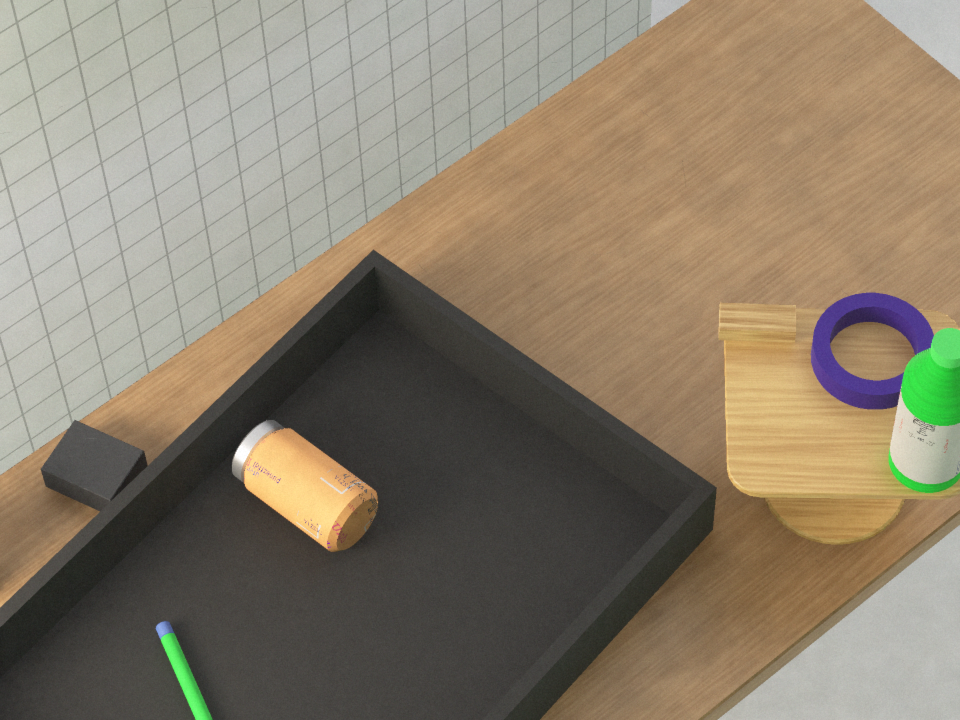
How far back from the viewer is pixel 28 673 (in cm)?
248.6

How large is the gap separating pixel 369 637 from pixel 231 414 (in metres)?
0.239

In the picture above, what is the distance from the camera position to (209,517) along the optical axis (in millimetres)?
2566

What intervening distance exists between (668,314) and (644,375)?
7.2 centimetres

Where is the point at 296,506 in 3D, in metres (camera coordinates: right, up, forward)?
(-0.162, -0.129, 2.511)

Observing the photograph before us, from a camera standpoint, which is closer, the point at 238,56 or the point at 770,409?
the point at 770,409

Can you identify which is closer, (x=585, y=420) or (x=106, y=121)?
(x=585, y=420)

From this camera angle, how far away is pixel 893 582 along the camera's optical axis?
351.3 cm

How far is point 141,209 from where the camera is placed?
2.850 meters

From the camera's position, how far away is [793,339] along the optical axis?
2484 millimetres

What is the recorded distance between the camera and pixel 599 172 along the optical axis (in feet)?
9.083

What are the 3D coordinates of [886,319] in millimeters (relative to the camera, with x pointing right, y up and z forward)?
(355, 35, 2491)

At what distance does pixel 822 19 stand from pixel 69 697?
102.4 centimetres

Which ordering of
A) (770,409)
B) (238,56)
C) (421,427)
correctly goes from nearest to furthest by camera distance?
(770,409)
(421,427)
(238,56)

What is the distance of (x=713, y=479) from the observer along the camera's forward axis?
257.9 cm

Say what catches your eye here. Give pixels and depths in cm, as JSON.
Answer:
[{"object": "bottle", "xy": [929, 418], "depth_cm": 230.9}, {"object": "block", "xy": [757, 322], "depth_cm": 248.0}]

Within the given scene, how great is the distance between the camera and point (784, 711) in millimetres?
3421

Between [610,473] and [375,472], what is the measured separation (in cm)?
21.3
